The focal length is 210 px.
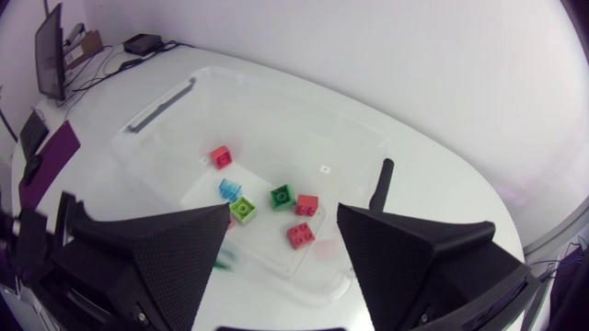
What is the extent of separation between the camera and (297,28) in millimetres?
492

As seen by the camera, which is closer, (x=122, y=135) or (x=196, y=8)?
(x=122, y=135)

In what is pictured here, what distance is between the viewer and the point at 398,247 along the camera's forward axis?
0.06 metres

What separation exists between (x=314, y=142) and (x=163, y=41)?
37.16 inches

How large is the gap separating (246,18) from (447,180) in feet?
2.36

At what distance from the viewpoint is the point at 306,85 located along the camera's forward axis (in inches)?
22.29

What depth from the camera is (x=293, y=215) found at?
1.091ft

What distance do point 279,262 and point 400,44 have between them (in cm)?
51.4

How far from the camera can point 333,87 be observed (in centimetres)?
57.4

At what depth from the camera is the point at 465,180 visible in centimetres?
40.6

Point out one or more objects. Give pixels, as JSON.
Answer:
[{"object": "clear plastic container", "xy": [274, 91]}]

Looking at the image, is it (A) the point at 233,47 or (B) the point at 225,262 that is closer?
(B) the point at 225,262

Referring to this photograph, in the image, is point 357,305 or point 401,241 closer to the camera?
point 401,241

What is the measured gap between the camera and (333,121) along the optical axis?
234 mm

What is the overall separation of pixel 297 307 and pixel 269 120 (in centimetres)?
27.0

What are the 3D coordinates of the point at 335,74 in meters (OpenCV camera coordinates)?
(0.137, -0.225, 0.541)

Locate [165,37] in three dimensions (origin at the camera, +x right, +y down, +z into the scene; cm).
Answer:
(-56.9, -55.5, 75.0)

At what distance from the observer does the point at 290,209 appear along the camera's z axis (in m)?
0.34
